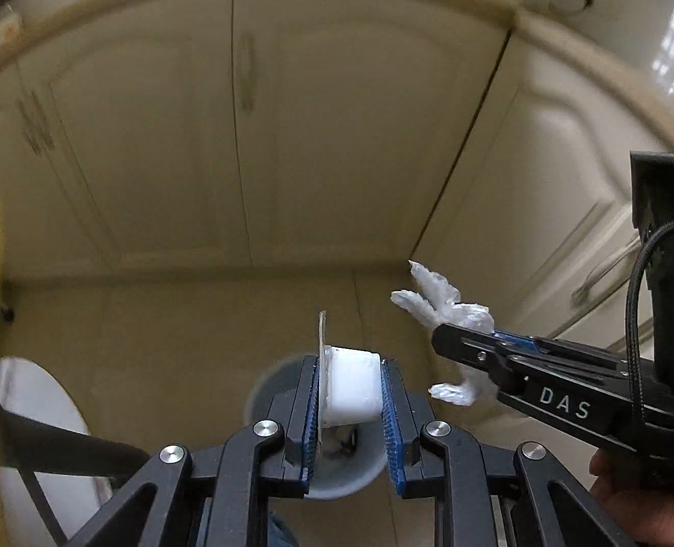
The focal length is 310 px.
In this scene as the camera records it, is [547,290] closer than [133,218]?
Yes

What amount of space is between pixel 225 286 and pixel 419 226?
1.811ft

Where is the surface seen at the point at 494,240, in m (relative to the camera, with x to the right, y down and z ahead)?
(0.318, -0.070, 0.604)

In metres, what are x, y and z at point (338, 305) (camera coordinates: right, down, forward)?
(0.003, 0.088, 0.885)

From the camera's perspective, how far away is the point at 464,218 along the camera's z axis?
702 millimetres

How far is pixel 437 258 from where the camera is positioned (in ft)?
2.789

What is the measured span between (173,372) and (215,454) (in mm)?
774

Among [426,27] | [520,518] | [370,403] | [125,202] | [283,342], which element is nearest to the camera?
[520,518]

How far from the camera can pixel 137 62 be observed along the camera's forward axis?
0.353 metres

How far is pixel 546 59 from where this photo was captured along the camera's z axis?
35.3 centimetres

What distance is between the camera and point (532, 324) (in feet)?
1.677

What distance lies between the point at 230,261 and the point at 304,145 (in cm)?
40.8

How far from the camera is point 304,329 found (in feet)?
2.724

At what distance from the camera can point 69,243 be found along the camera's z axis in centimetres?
64.3

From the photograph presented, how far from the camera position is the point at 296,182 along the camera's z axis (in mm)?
648

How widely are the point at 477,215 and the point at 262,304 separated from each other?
1.914ft

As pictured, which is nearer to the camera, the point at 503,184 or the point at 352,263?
the point at 503,184

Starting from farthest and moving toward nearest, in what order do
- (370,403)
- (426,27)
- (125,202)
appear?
1. (125,202)
2. (426,27)
3. (370,403)

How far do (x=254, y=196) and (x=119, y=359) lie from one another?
1.837 ft

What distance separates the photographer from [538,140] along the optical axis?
17.01 inches

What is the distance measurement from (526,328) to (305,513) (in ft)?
1.996

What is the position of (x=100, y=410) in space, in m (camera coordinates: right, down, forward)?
(-0.609, 0.340, 0.612)

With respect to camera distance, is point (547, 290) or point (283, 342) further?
point (283, 342)
